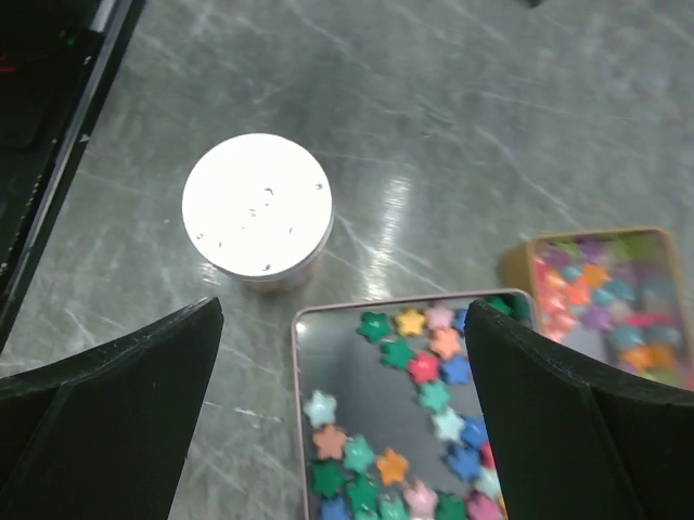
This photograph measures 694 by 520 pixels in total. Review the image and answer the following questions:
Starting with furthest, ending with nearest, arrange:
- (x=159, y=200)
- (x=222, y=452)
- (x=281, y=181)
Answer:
(x=159, y=200) → (x=222, y=452) → (x=281, y=181)

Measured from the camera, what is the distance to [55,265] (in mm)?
323

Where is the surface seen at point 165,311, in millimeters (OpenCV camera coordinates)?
(-145, 41, 325)

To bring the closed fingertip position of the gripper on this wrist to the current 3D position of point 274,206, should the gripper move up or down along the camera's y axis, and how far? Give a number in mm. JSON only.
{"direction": "up", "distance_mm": 48}

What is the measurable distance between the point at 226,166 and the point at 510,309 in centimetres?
23.1

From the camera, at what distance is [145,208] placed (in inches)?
13.27

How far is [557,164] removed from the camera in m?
0.377

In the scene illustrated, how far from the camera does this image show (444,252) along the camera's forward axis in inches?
13.89

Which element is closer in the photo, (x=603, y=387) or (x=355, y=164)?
(x=603, y=387)

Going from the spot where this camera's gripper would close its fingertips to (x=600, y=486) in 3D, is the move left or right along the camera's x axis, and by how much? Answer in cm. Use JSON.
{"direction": "right", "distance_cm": 4.4}

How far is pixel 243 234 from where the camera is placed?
23.8 centimetres

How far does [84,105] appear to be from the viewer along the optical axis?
0.347 metres

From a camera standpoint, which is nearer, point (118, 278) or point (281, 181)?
point (281, 181)

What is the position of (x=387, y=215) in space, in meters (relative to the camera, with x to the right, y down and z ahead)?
(0.027, -0.035, 0.354)

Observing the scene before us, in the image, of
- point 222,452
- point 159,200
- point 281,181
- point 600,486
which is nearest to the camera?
point 600,486

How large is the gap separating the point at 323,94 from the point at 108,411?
33.3cm

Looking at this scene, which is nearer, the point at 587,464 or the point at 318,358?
the point at 587,464

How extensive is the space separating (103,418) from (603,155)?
1.393ft

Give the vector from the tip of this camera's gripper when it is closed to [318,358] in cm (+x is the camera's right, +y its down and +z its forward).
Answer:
(-2.3, 5.8, 17.8)

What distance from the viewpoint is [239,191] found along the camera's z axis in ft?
0.794

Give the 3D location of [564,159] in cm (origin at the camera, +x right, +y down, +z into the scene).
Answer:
(18.6, -8.7, 37.8)

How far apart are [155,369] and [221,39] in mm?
351

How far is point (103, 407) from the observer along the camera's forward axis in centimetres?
8.3

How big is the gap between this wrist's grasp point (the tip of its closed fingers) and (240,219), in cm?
11.5

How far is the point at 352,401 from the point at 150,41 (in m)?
0.345

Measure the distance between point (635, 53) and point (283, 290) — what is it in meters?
0.401

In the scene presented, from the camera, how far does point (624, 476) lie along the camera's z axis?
6.1 centimetres
